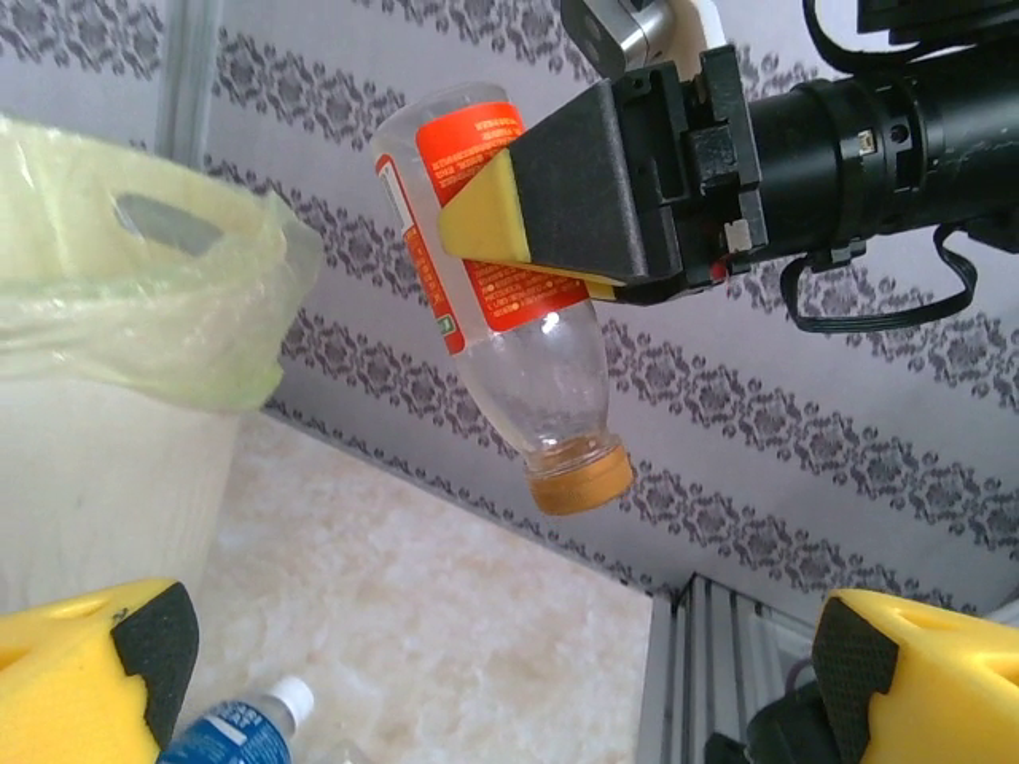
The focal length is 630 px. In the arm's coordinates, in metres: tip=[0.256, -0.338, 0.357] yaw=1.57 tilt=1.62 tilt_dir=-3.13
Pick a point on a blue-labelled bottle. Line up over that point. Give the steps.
Blue-labelled bottle: at (241, 737)
Where the gripper would land: below the image
Gap right in the image: about -0.059 m
Gap up in the image: about 0.160 m
Image right, in the arm's axes = (cos(yaw), sin(yaw)) = (cos(1.57), sin(1.57)) = (0.001, 1.000)
Image up, in the arm's axes = (-sin(yaw), cos(yaw)) = (-1.000, 0.001)
Move = gap right * image right + gap up * image up = -0.059 * (0.001, 1.000) + 0.160 * (-1.000, 0.001) = (-0.160, -0.059) m
New position = tip + move = (0.256, -0.338) + (-0.160, -0.059) = (0.096, -0.397) m
Length of the move = sqrt((-0.160)^2 + (-0.059)^2) = 0.171 m
Already lined up (within 0.02 m)? 0.171 >= 0.02, so no
